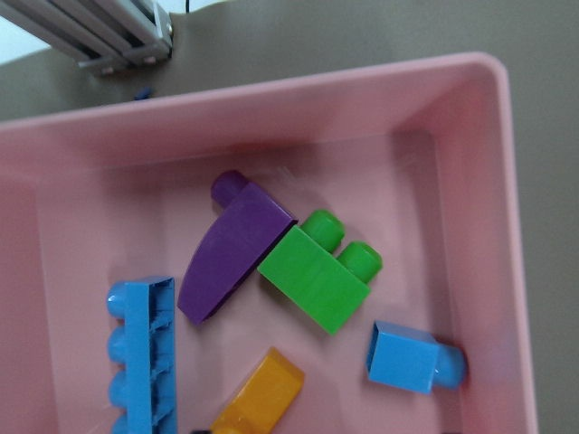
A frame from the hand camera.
Query: Taking point (65, 114) as the closer one, how much farther is point (392, 304)?
Options: 7.4 cm | 14.4 cm | 3.8 cm
Result: 7.4 cm
Query: Taking point (499, 107) as the closer one, how much farther is point (210, 316)?
Options: 11.6 cm | 16.3 cm
Result: 11.6 cm
Query: Give me the depth of point (277, 278).
Options: 81.3 cm | 56.0 cm | 26.6 cm | 38.6 cm
Result: 26.6 cm
Query: Point (330, 293) is how far from the camera?
Options: 13.1 cm | 37.1 cm | 18.6 cm | 26.2 cm
Result: 26.2 cm
Query: How far off is point (330, 293) from point (499, 107)?
Options: 44.6 cm | 25.1 cm | 79.2 cm | 14.1 cm
Result: 14.1 cm
Query: i need the depth for point (308, 174)
Options: 19.0 cm | 12.1 cm | 29.8 cm
Result: 29.8 cm
Query: How much distance lies between point (65, 114) and point (277, 278), point to point?
Options: 15.0 cm | 22.4 cm
Result: 15.0 cm
